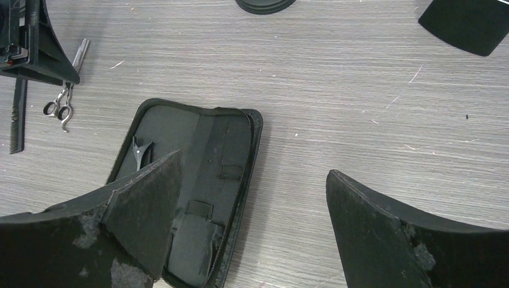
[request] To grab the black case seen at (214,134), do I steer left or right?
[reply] I'd say left.
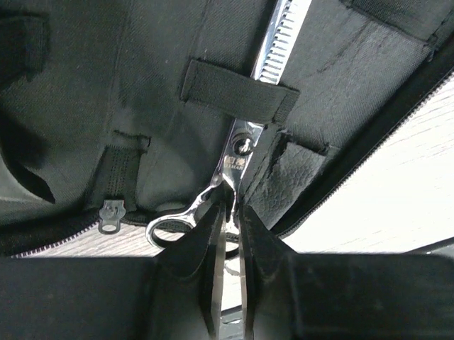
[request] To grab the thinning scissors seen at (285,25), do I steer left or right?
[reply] I'd say right.
